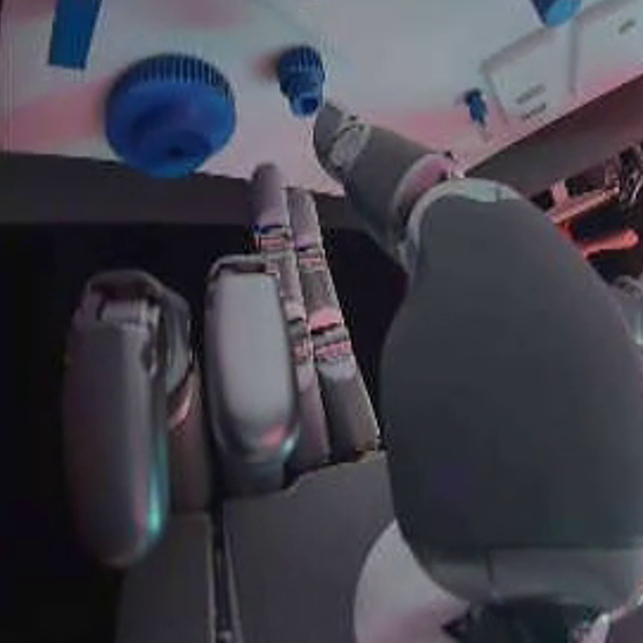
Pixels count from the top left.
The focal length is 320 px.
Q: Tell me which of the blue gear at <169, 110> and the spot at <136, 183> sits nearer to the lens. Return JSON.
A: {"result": "blue gear at <169, 110>"}
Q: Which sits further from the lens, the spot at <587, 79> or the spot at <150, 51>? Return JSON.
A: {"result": "spot at <587, 79>"}
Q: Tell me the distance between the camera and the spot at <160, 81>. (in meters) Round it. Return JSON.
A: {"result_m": 0.11}
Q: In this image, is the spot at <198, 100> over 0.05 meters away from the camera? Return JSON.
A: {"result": true}
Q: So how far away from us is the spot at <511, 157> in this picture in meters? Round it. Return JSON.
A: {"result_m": 0.32}
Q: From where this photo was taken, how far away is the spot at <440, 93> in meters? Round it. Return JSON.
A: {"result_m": 0.18}
